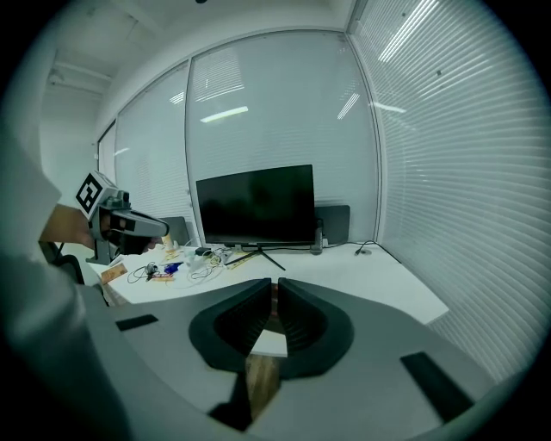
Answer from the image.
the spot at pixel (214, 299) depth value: 2.6 in
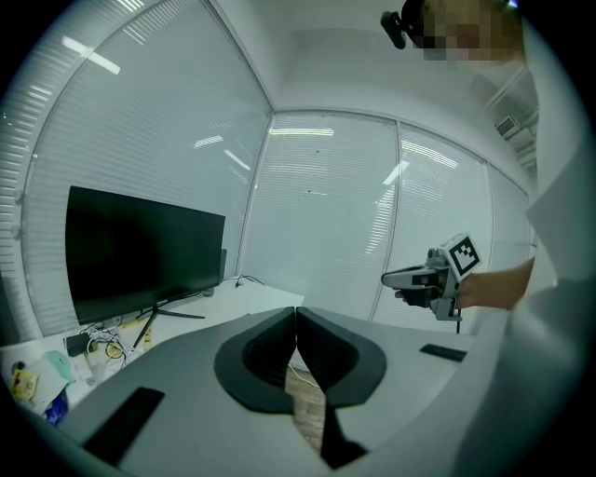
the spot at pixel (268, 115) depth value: 41.1 in
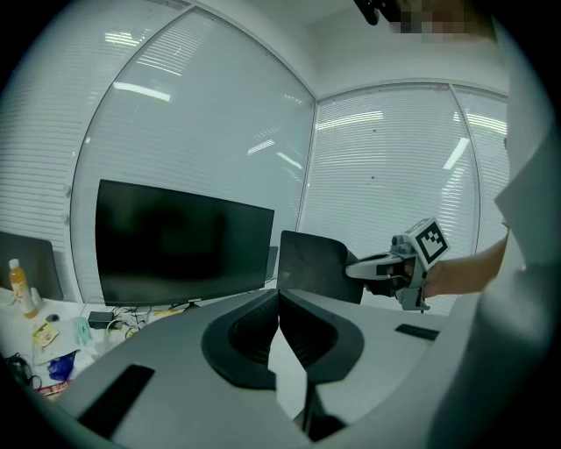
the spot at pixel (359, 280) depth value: 8.5 in
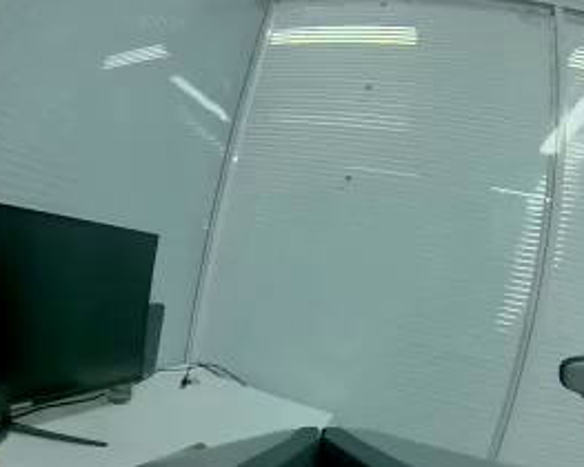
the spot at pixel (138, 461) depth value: 22.1 in
